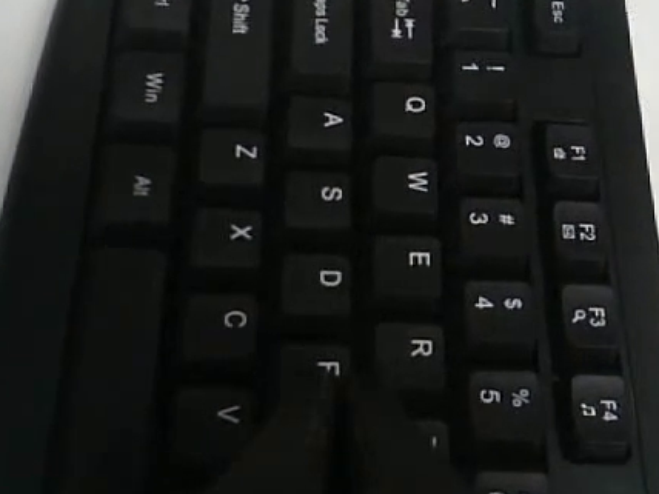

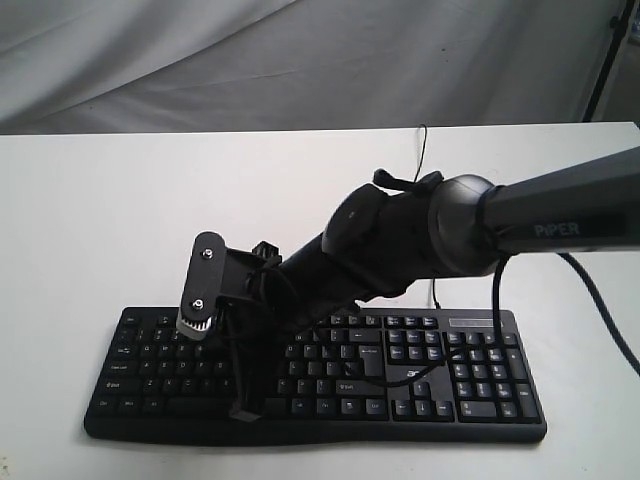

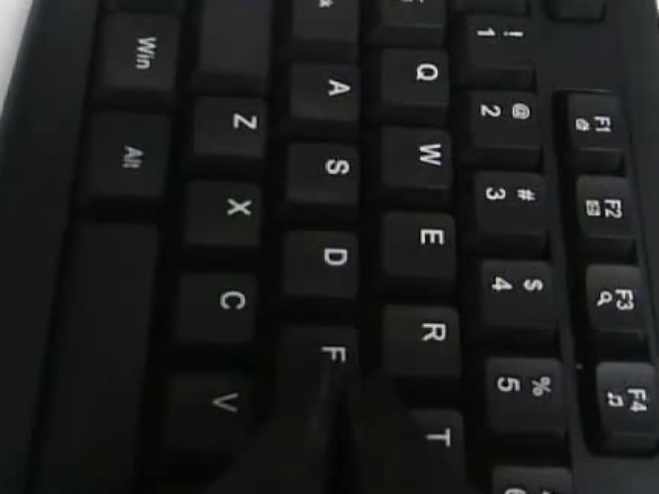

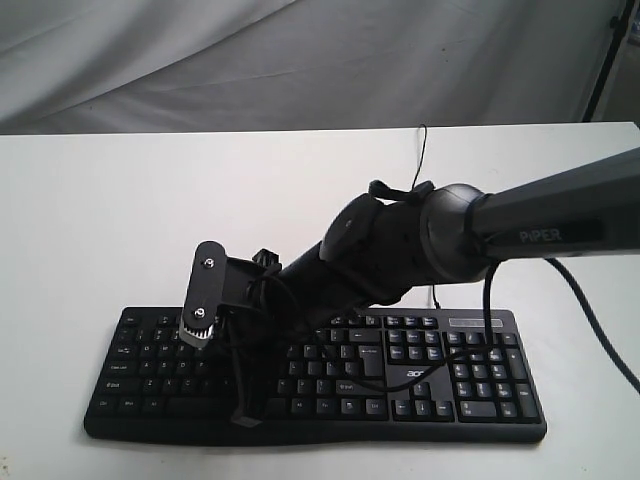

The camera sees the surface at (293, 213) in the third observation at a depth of 0.147 m.
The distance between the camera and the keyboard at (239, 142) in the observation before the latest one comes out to 0.151 m.
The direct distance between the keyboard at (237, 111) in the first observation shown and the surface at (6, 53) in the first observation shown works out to 0.065 m.
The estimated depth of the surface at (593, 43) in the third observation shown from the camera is 0.169 m.
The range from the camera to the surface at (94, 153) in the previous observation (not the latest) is 0.149 m.
